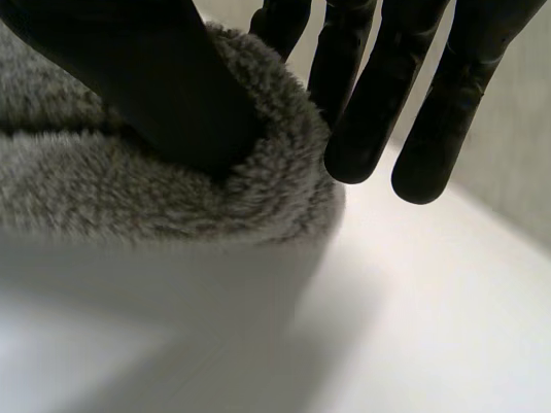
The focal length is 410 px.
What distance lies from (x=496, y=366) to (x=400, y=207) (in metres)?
0.181

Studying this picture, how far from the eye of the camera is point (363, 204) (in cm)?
36.3

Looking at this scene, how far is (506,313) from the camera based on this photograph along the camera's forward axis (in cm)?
31.6

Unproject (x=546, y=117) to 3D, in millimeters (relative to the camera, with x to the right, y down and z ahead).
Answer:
(362, -118, 521)

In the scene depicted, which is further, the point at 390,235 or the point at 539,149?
the point at 539,149

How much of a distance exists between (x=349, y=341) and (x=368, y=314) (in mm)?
30

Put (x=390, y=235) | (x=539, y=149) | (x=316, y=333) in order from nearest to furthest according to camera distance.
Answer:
1. (x=316, y=333)
2. (x=390, y=235)
3. (x=539, y=149)

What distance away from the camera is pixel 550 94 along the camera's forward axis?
513 mm

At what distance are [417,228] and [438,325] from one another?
13.9 centimetres

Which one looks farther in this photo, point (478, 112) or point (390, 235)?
point (478, 112)

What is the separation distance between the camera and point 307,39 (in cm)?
67.9

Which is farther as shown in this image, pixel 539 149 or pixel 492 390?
pixel 539 149

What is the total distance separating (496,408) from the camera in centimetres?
21.8

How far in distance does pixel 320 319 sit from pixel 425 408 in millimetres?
64

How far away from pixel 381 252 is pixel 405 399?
0.124 meters

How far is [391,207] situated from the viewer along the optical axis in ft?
1.278

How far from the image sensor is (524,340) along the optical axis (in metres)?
0.293

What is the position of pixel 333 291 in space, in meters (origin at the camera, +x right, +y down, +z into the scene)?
(0.033, 0.049, 0.235)

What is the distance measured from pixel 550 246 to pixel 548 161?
0.120 metres

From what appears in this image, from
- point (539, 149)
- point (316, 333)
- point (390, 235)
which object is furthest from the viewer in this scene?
point (539, 149)

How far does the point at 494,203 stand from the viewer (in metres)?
0.577

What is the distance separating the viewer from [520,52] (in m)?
0.520

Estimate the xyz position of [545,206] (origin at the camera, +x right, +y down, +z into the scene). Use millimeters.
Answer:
(373, 0, 543)
